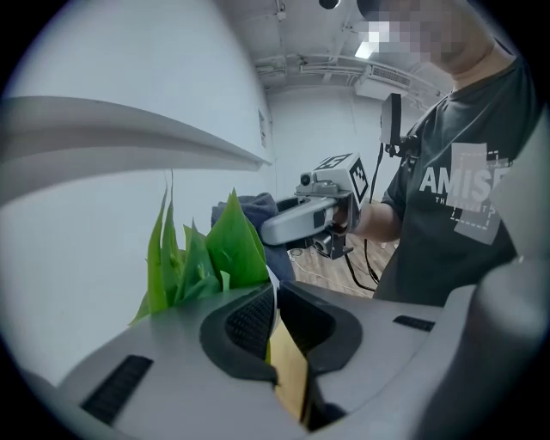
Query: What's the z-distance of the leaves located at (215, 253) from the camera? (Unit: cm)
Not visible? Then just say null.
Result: approximately 10.5cm
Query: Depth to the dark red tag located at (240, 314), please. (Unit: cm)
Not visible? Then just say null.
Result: null
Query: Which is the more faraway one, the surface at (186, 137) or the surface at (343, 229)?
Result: the surface at (186, 137)
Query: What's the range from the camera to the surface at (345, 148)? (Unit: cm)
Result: approximately 211.4cm
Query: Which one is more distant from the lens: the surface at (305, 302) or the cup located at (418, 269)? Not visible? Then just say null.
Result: null
